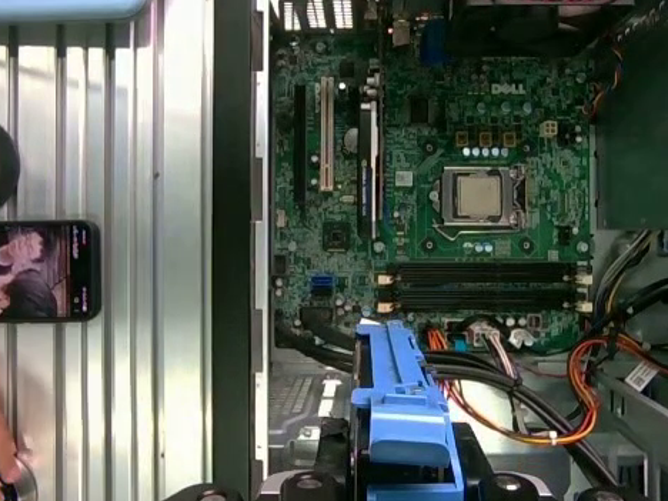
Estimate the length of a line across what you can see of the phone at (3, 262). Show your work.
Actual span ≈ 7.5 cm
Opposite edges: (3, 223), (3, 319)
Apparent span = 319 − 223 = 96 px
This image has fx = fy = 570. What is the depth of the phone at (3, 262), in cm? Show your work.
Depth = focal length × actual span ÷ apparent span = 570 × 7.5 ÷ 96 = 44.5 cm
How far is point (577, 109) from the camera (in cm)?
43.7
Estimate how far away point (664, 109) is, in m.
0.341
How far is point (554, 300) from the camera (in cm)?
42.9
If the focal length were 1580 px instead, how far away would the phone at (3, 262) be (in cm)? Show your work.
Depth = focal length × actual span ÷ apparent span = 1580 × 7.5 ÷ 96 = 123.4 cm
